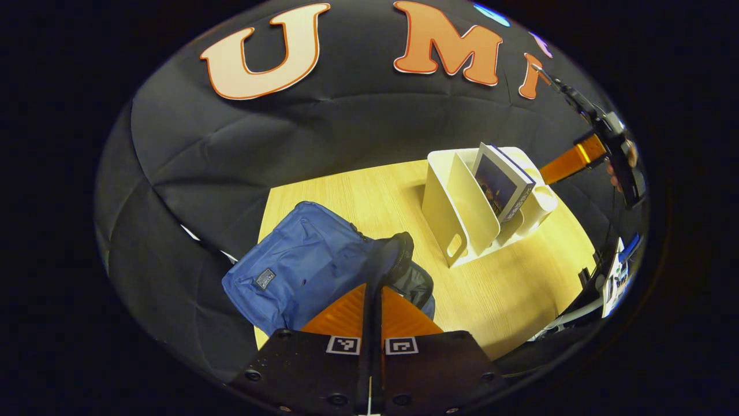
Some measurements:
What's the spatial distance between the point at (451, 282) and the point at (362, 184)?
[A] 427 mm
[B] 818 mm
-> [A]
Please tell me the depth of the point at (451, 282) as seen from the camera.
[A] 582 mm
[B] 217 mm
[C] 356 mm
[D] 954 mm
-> [C]
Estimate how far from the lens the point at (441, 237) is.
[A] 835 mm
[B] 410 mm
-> [B]
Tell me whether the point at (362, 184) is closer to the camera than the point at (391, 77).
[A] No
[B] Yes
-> [A]
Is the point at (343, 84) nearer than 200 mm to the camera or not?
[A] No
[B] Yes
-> [A]
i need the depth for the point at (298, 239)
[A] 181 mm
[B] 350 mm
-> [B]
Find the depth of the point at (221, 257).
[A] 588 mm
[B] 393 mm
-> [A]
